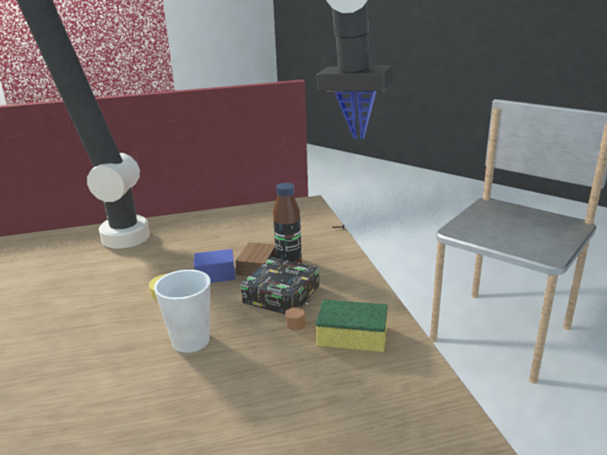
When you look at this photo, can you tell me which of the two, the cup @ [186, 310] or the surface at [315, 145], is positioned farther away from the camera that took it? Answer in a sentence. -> In terms of distance to the camera, between the cup @ [186, 310] and the surface at [315, 145] the larger belongs to the surface at [315, 145].
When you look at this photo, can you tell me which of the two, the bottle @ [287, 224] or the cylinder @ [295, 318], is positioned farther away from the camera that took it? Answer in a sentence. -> In terms of distance to the camera, between the bottle @ [287, 224] and the cylinder @ [295, 318] the larger belongs to the bottle.
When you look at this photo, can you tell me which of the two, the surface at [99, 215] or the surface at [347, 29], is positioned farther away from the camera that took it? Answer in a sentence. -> In terms of distance to the camera, between the surface at [99, 215] and the surface at [347, 29] the larger belongs to the surface at [99, 215].
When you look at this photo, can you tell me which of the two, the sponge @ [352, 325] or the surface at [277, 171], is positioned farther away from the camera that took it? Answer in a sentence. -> In terms of distance to the camera, between the sponge @ [352, 325] and the surface at [277, 171] the larger belongs to the surface at [277, 171].
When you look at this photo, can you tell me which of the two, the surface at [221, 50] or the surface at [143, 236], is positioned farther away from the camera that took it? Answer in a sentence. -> In terms of distance to the camera, between the surface at [221, 50] and the surface at [143, 236] the larger belongs to the surface at [221, 50].
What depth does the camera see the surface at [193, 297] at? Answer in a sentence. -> The distance from the camera to the surface at [193, 297] comes out to 74.3 cm.
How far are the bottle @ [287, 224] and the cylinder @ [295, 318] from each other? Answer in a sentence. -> In the real scene, the bottle @ [287, 224] and the cylinder @ [295, 318] are separated by 19.4 cm, point to point.
